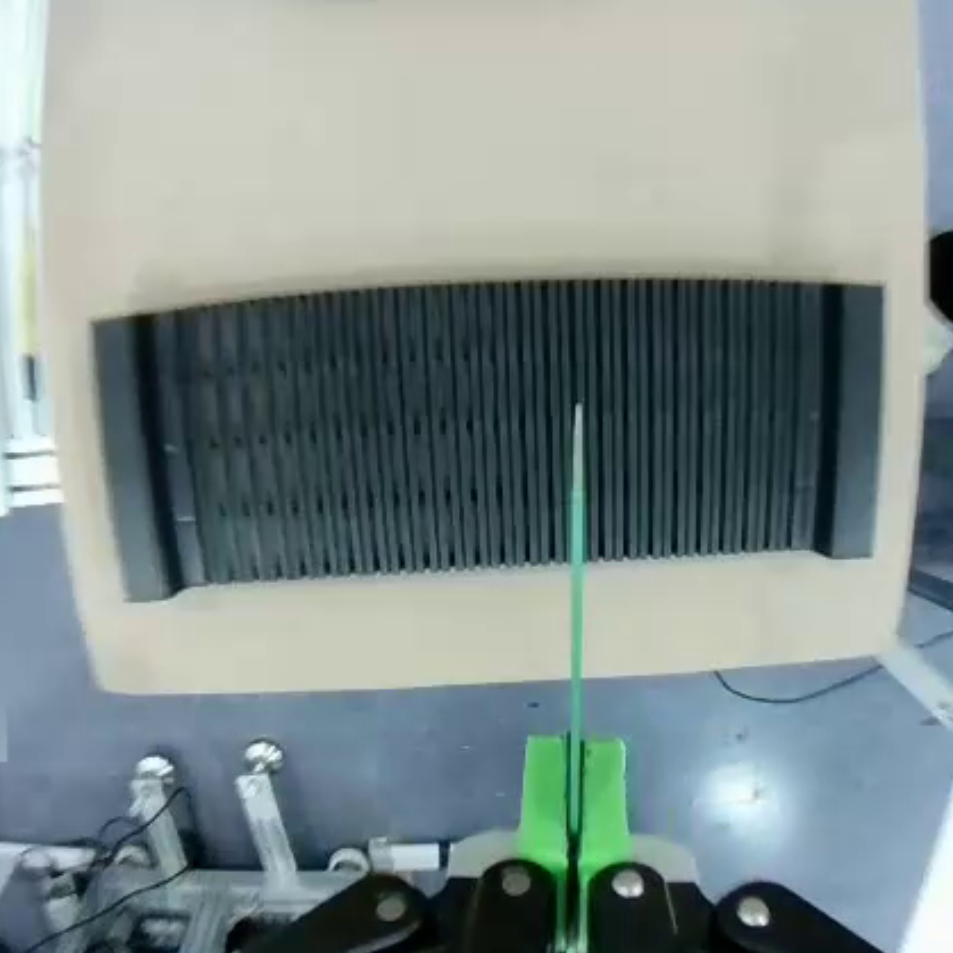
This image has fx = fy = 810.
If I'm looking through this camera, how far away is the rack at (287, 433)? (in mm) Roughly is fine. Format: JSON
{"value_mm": 472}
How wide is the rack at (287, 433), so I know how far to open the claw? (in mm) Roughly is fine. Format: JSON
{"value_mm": 177}
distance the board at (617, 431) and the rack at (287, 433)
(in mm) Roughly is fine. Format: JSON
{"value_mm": 202}
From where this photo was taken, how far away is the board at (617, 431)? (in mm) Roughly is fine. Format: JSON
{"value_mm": 492}
